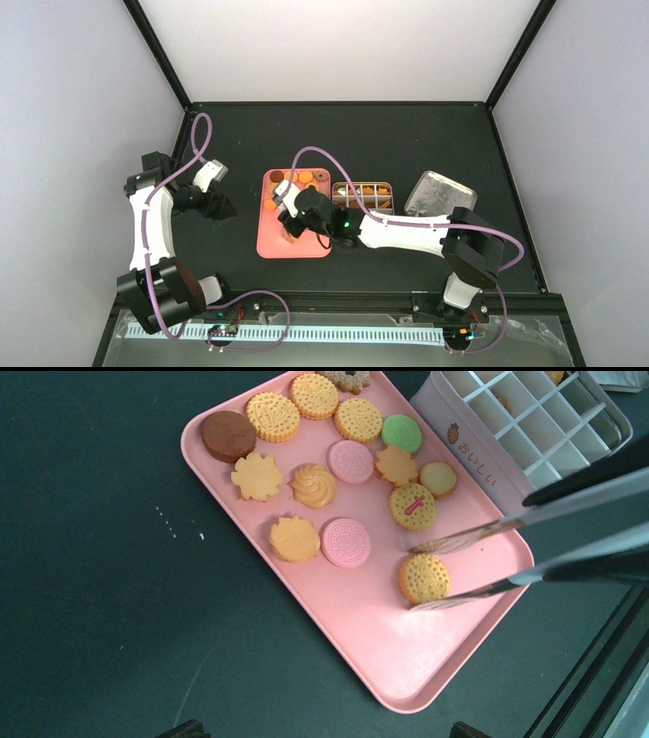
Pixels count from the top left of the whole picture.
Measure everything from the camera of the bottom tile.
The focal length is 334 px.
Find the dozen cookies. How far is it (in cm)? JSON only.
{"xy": [313, 486], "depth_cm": 28.8}
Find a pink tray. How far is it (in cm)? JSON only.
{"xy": [383, 635], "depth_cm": 28.2}
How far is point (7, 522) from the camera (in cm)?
23.5
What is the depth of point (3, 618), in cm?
22.0
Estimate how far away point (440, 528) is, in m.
0.32
